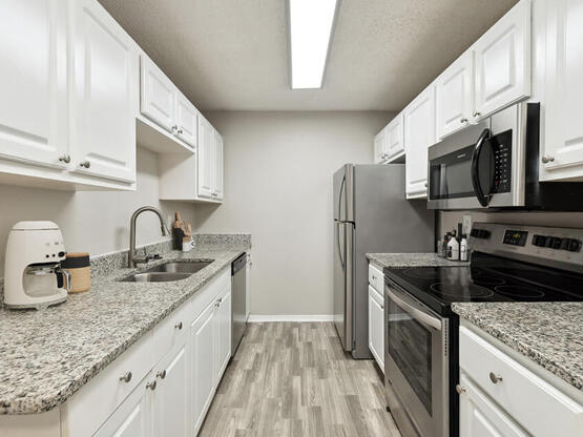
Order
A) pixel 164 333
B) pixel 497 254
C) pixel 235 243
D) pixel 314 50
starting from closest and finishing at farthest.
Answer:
pixel 164 333
pixel 497 254
pixel 314 50
pixel 235 243

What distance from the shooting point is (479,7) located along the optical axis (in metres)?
1.81

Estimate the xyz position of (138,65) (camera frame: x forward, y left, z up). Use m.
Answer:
(1.71, 0.81, 0.81)

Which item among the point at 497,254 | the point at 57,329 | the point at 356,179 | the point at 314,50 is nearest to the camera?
the point at 57,329

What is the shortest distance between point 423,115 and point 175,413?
7.69 ft

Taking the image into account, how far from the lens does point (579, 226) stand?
1454mm

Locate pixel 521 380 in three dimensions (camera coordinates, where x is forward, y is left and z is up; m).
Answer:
(0.84, -0.62, -0.44)

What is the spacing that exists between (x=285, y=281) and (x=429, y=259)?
72.0 inches

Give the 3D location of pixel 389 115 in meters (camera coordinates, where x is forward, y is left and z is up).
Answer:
(3.63, -1.12, 1.19)

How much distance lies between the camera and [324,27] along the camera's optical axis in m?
1.89

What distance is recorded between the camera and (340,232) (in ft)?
9.63

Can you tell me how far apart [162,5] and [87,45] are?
0.78 m

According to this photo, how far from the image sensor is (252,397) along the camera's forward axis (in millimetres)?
2169

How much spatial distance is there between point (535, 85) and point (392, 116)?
97.4 inches

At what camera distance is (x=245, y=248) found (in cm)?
333

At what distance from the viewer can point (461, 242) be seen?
2235 millimetres

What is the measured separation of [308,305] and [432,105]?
2.47 metres

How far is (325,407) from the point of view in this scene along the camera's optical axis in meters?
2.06

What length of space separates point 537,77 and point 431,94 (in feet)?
3.20

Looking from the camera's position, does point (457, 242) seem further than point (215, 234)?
No

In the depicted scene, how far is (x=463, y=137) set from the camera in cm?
166

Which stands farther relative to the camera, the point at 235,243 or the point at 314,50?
the point at 235,243

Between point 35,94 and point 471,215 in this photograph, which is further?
point 471,215
